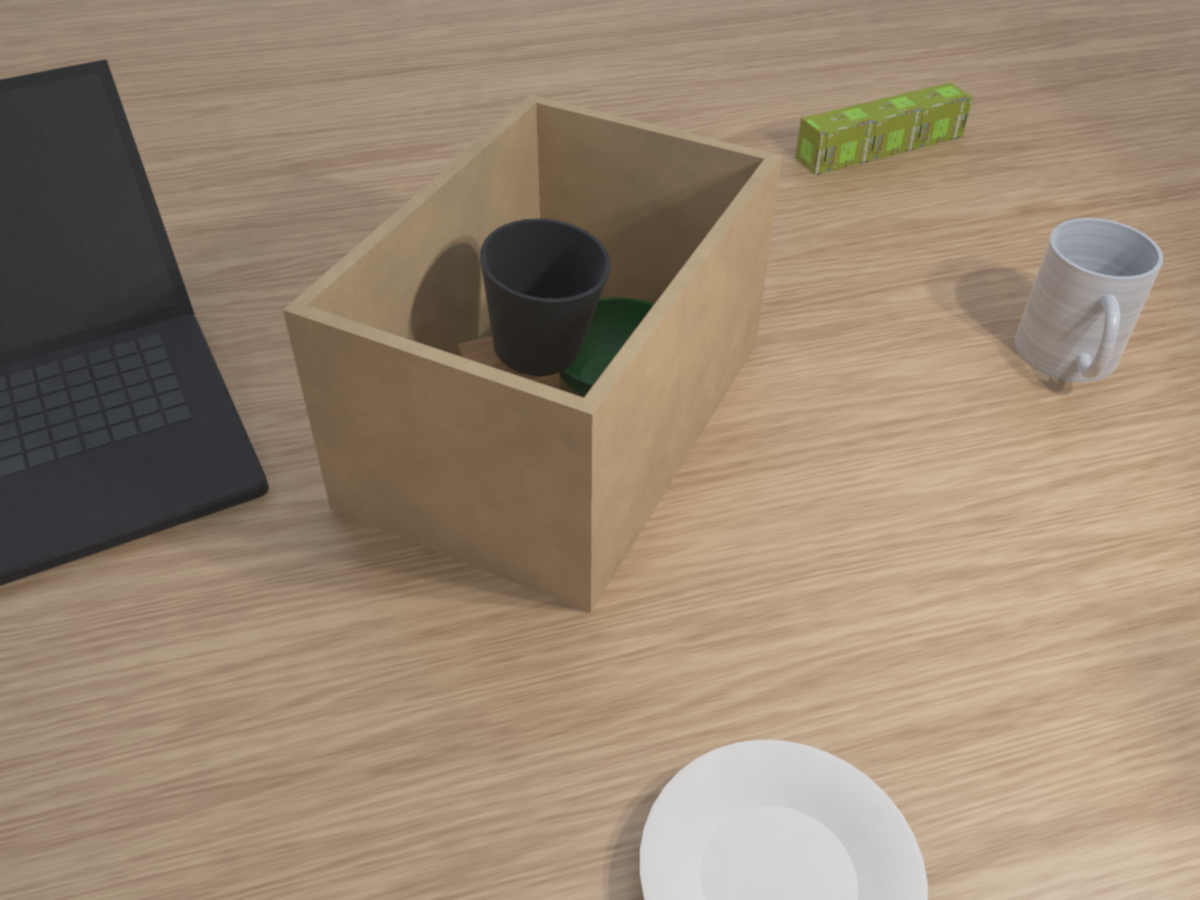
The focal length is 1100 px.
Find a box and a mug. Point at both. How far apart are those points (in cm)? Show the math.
Box: at (882, 127), depth ≈ 107.7 cm
Mug: at (1087, 299), depth ≈ 80.9 cm
Difference across the image ≈ 22.1 cm
Depth difference = 107.7 - 80.9 = 26.8 cm
Distance = √(difference across the image² + depth difference²) = √(22.1² + 26.8²) = 34.7 cm
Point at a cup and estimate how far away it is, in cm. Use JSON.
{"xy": [546, 274], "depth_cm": 77.8}
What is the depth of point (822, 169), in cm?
107.8
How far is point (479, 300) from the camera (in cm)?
84.0
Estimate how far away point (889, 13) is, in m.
1.36
